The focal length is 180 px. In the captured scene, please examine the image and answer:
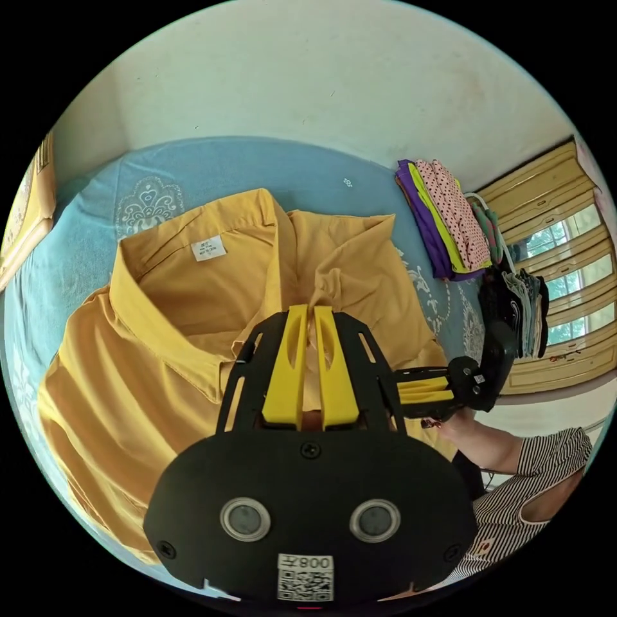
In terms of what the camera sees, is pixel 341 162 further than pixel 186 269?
Yes

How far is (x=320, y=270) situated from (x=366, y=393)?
0.20 metres

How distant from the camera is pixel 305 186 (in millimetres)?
286

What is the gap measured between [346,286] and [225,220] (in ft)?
0.61

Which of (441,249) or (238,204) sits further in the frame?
(441,249)

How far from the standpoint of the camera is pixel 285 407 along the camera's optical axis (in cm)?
6.4

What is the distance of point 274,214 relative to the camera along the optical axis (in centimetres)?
18.7

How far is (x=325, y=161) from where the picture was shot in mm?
331

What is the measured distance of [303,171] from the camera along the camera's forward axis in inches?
11.51

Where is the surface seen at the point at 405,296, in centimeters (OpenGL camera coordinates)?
(18.4, 3.2, -32.6)

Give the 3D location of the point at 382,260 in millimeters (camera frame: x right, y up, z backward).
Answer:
(127, 95, -306)

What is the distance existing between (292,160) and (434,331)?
0.51 metres

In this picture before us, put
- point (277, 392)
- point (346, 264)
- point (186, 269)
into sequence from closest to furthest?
point (277, 392) < point (186, 269) < point (346, 264)

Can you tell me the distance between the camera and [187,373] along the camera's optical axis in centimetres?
14.7

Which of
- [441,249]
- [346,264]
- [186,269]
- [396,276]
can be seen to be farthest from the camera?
[441,249]

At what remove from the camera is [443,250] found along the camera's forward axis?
415 millimetres

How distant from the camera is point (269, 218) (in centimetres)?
21.7

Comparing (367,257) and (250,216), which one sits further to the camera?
(367,257)

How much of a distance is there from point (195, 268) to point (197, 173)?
0.576 feet

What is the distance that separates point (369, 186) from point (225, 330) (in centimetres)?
46.8

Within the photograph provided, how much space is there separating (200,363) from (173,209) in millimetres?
208

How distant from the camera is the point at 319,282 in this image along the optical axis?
23.4cm

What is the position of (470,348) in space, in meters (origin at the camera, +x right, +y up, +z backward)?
(0.591, -0.132, -0.507)
